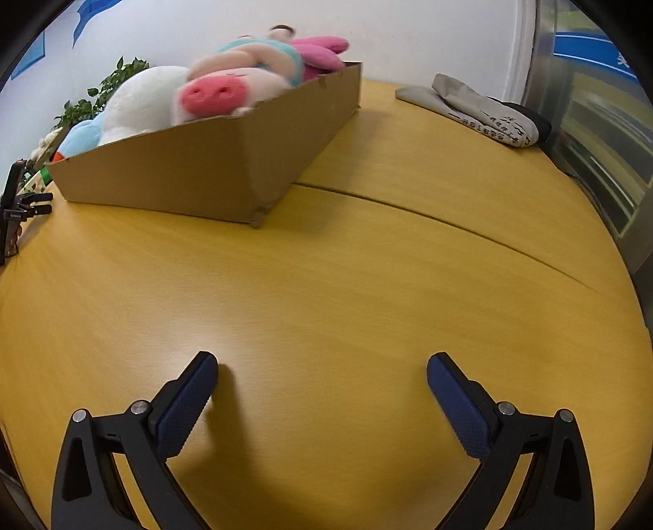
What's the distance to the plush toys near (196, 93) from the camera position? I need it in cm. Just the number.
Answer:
13
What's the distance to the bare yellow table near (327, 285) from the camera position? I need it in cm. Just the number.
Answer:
14
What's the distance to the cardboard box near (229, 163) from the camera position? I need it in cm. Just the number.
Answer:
14
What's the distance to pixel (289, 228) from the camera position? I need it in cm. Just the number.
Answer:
17
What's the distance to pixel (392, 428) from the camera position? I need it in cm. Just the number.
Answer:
10
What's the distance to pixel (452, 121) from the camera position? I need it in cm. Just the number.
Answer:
37
